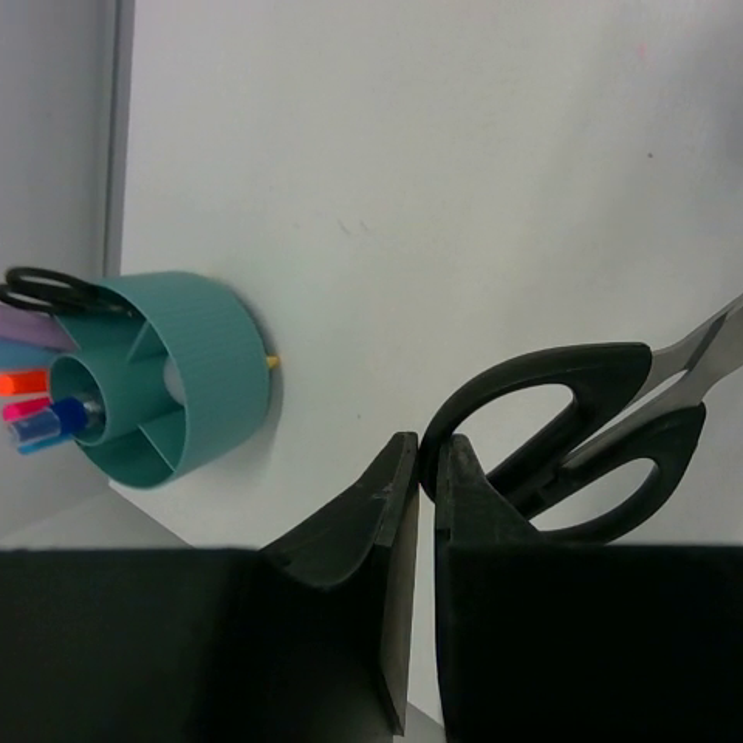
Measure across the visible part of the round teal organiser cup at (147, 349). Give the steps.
Physical size: about 13.3 cm
Edges: (107, 279), (210, 460)
Size in the image = sqrt((210 - 107)^2 + (460 - 279)^2) = 208 px
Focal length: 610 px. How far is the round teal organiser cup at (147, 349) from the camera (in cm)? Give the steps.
Depth = focal length * physical size / size in the image = 610 * 13.3 / 208 = 39.0 cm
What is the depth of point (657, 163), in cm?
30.5
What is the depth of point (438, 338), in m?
0.39
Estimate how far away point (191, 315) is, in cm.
39.6
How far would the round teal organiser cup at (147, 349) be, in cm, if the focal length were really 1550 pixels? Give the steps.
Depth = focal length * physical size / size in the image = 1550 * 13.3 / 208 = 99.1 cm
